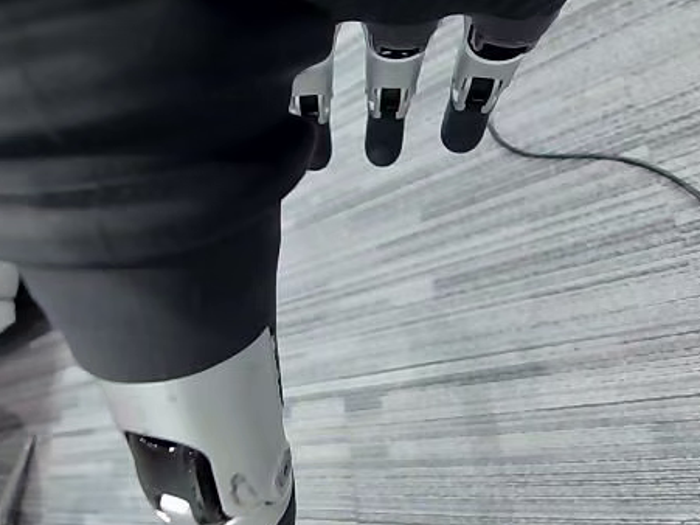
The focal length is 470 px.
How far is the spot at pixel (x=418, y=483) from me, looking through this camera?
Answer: About 66.1 centimetres
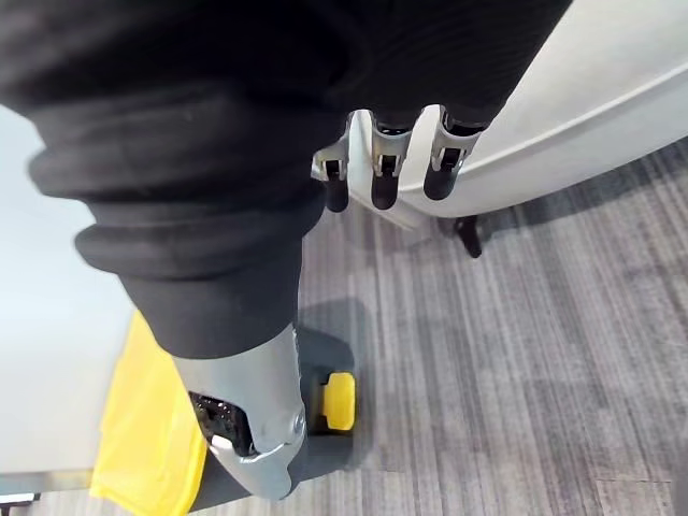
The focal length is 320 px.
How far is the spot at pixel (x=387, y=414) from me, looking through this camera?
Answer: About 70.7 centimetres
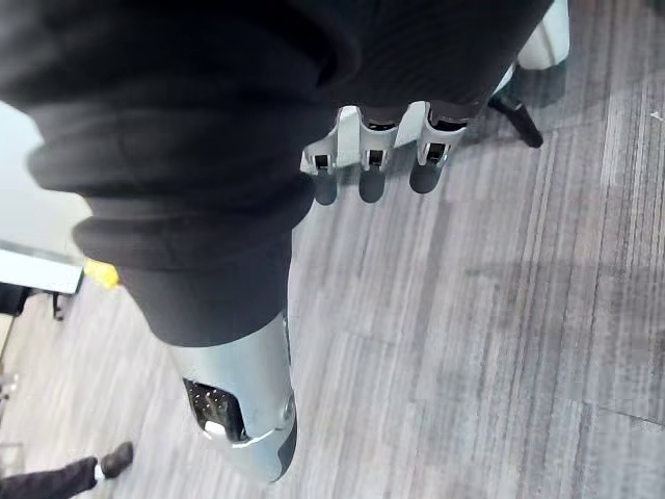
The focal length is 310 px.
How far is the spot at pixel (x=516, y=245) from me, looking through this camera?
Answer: About 59.1 centimetres
